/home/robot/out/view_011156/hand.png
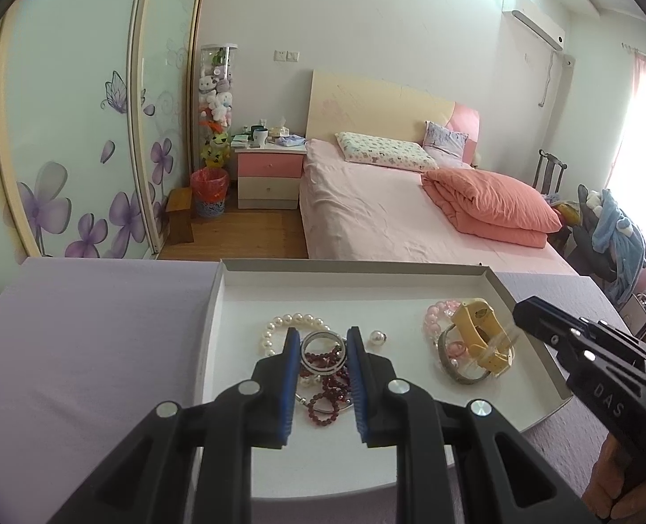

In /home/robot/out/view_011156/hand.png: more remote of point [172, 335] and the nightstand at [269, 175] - The nightstand at [269, 175].
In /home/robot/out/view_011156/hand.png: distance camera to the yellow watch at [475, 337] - 0.22 metres.
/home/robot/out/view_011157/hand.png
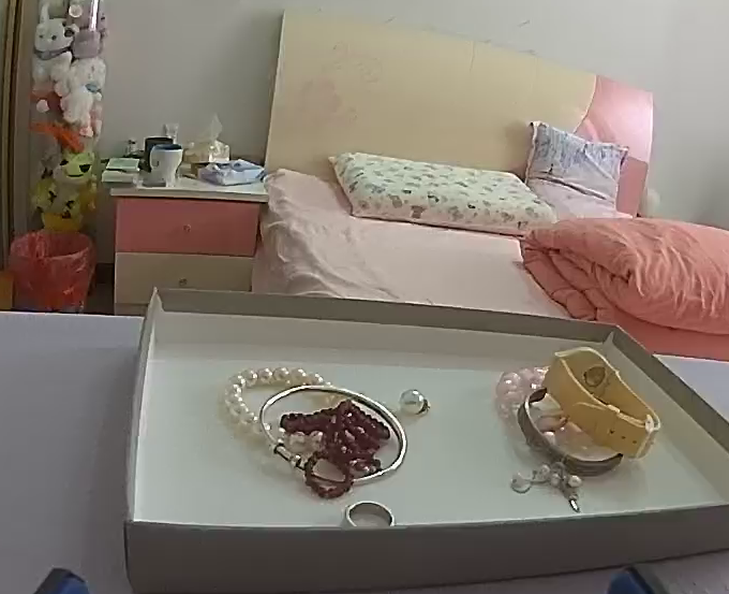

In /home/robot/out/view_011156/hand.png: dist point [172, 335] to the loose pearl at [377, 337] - 0.19 metres.
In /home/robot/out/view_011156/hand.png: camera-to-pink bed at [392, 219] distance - 1.11 metres.
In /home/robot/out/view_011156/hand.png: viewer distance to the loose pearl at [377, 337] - 0.24 metres.
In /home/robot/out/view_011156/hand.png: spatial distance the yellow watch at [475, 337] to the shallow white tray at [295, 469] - 0.19 metres.
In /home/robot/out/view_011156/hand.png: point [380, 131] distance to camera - 1.92 metres.
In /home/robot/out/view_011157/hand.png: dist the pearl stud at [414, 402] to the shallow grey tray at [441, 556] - 0.13 metres.
